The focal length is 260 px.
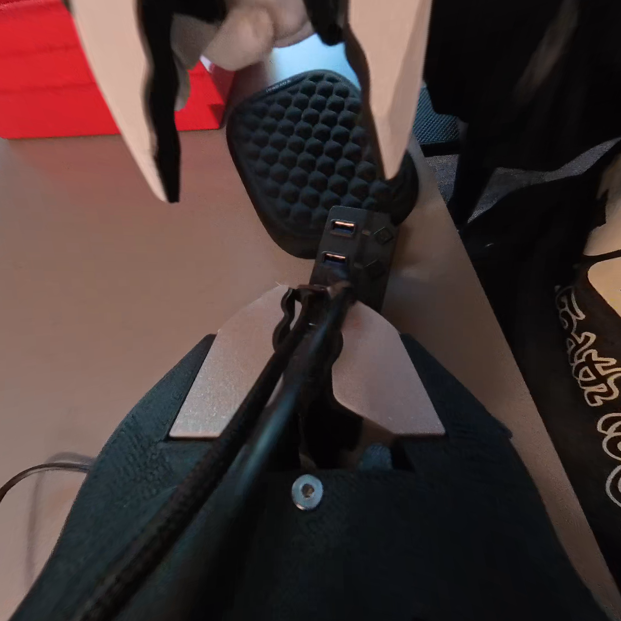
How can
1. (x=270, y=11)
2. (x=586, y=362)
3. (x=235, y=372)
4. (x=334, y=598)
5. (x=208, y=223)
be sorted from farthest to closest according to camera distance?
(x=208, y=223), (x=586, y=362), (x=270, y=11), (x=235, y=372), (x=334, y=598)

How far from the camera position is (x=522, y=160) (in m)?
0.238

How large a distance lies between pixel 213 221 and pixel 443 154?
9.97 inches

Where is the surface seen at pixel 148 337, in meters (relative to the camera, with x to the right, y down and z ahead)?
(-0.125, 0.020, 0.202)

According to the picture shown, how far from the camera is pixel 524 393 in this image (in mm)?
157

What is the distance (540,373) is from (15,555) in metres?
0.371

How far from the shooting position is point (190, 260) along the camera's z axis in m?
0.219

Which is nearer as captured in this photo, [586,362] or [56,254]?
[586,362]

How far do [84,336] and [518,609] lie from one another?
271 millimetres

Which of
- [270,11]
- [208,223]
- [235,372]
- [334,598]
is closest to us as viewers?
[334,598]

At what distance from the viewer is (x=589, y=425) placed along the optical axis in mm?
171

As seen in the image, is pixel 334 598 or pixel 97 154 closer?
pixel 334 598

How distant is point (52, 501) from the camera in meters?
0.173

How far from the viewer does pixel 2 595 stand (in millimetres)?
160

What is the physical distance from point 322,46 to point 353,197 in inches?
8.49

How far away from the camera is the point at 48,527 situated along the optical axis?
0.553 ft

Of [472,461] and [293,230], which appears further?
[293,230]

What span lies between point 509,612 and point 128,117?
0.151m

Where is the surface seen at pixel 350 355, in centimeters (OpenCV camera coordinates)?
(1.3, 1.4, 8.5)

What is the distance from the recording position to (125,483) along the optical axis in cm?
5.4

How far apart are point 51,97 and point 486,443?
15.24 inches

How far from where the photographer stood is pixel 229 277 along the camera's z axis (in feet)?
0.686

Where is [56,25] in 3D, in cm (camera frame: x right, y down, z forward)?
(-17.8, -19.9, 18.4)
